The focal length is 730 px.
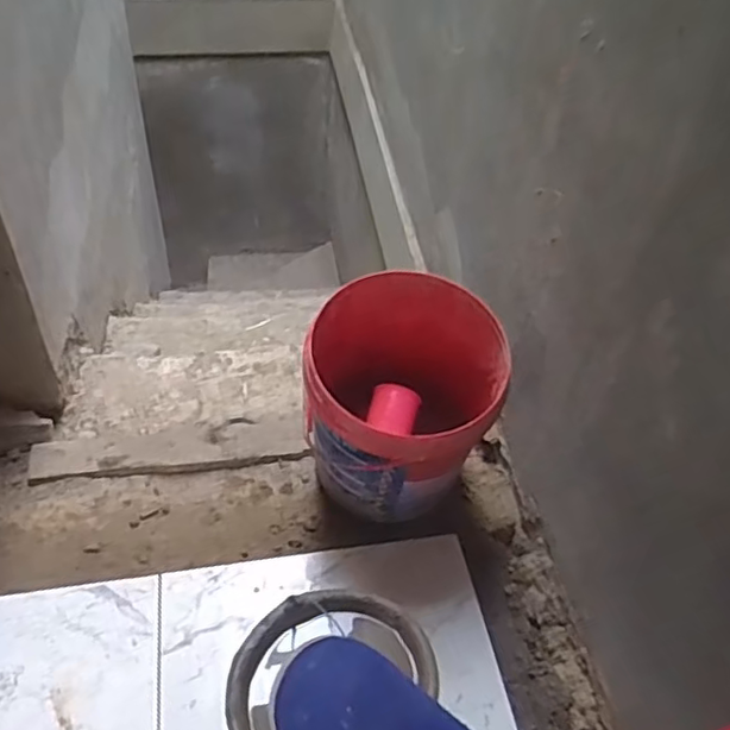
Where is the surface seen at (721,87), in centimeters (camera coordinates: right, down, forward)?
(31.7, -24.7, 64.6)

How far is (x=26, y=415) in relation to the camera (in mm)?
1367

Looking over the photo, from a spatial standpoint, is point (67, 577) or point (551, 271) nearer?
point (551, 271)

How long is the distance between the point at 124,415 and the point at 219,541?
352mm

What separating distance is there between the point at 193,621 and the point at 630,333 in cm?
77.4

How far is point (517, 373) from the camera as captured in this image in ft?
4.042

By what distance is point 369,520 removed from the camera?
1.283 metres

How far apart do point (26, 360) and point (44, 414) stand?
0.370ft

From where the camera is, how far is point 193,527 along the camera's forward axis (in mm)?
1298

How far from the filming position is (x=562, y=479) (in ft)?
3.614

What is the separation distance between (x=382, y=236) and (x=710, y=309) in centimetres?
173.5

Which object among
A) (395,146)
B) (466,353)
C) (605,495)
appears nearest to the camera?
(605,495)

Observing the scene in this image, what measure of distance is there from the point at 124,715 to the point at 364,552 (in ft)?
1.407

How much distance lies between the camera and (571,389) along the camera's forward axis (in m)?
1.049

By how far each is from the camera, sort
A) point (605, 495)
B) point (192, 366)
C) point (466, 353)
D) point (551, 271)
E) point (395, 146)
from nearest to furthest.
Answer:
point (605, 495), point (551, 271), point (466, 353), point (192, 366), point (395, 146)

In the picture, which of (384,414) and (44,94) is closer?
(384,414)

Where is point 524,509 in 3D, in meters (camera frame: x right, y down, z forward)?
(0.284, 0.256, 1.289)

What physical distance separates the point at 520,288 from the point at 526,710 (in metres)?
0.652

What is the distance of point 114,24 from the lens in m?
2.119

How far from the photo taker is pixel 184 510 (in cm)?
132.0

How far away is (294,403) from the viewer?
1495mm

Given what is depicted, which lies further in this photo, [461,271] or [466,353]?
[461,271]

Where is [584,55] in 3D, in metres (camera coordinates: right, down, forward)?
(0.276, -0.390, 0.915)
